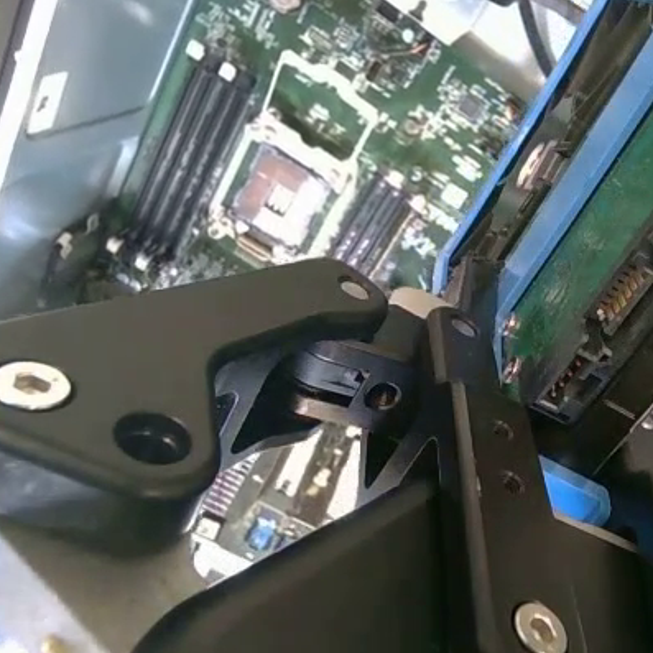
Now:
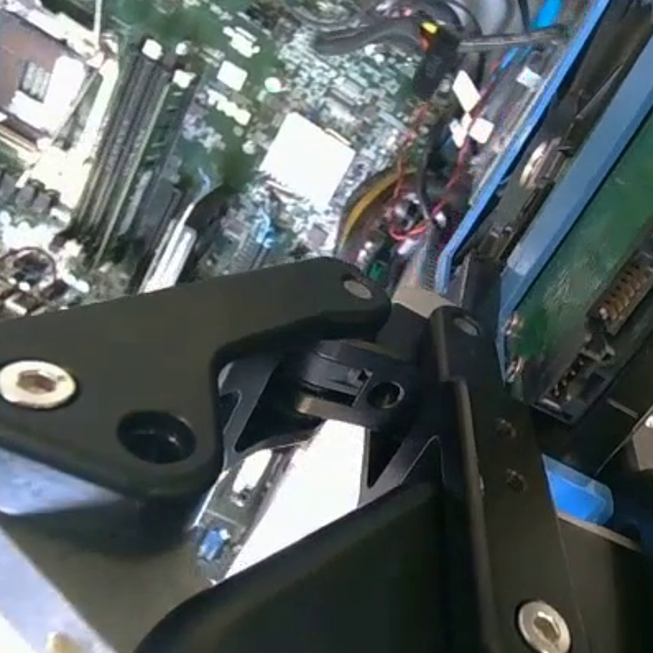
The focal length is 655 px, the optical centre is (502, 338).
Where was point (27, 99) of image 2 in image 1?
[270, 214]
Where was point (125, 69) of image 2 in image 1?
[360, 190]
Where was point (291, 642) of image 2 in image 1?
on the gripper
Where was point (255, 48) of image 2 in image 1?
[479, 174]
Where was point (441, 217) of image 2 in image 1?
out of view
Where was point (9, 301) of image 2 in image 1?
hidden
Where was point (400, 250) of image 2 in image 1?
hidden
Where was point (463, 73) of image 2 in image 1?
out of view
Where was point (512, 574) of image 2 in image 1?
on the gripper
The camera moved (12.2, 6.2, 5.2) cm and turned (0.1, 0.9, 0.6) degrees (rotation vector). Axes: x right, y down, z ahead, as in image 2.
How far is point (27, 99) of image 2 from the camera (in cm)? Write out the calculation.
Same point in image 1: (270, 214)
Lens distortion: too large to triangulate
Depth by eye ≈ 39.2 cm
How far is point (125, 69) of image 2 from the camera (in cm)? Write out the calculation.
Same point in image 1: (360, 190)
Lens distortion: small
With the camera's turn undone = (360, 190) rotated by (-0.1, -0.9, -0.6) degrees = (348, 192)
Disparity in x = 348 − 125 = 223 px
Pixels from centre = 348 − 502 = -154 px
Depth = (focal length × move right − pixels from centre × move ahead) ÷ disparity = (655 × 12.2 − (-154) × 5.2) ÷ 223 = (7991 − (-800.8)) ÷ 223 = 8791.8 ÷ 223 = 39.4 cm
